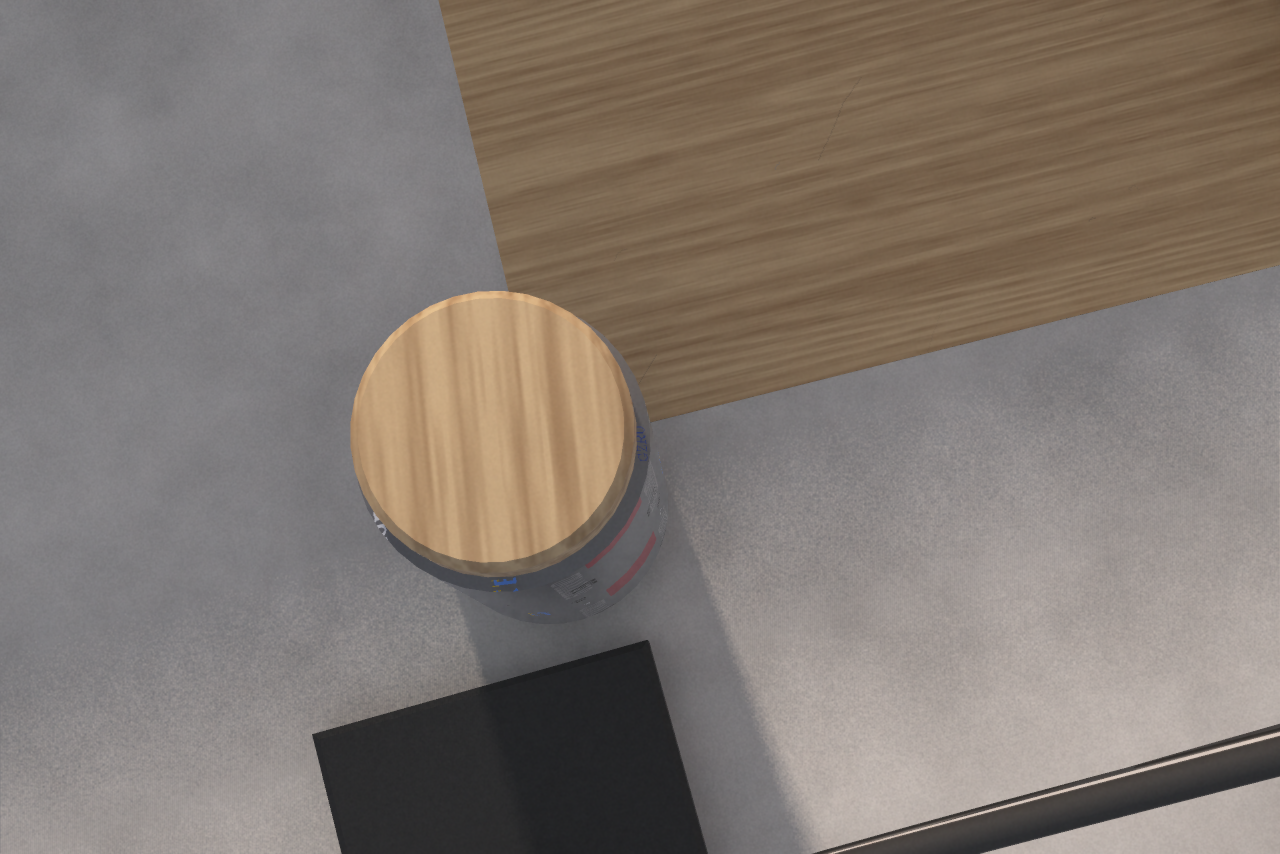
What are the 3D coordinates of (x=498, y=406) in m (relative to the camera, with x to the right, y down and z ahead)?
(-0.030, -0.004, 0.427)

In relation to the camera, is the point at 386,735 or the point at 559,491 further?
the point at 386,735

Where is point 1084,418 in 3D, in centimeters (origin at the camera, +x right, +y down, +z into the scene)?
(12.3, -0.2, 56.6)

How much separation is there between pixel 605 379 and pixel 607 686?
0.468 feet

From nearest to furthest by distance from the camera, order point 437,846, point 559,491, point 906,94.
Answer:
point 559,491 < point 437,846 < point 906,94

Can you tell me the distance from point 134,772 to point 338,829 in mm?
63

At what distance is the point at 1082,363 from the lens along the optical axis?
0.568 m

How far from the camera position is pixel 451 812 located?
0.542 metres

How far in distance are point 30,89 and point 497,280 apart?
0.490 feet

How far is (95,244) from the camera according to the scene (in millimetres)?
587

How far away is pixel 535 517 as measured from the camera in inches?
16.66

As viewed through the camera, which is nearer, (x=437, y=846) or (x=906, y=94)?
(x=437, y=846)

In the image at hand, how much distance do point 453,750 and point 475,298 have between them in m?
0.161

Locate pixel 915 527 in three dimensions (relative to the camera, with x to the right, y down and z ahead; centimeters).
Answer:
(7.6, 2.8, 56.3)

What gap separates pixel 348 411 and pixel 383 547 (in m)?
0.040

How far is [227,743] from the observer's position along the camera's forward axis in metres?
0.563

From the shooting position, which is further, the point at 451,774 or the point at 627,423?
the point at 451,774

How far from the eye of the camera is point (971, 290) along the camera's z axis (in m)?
0.572

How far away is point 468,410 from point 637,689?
0.470ft

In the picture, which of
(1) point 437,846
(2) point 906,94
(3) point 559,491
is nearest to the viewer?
(3) point 559,491

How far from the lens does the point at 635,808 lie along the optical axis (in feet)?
1.773

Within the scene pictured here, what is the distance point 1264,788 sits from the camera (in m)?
0.548

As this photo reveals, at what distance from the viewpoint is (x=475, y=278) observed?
22.84 inches
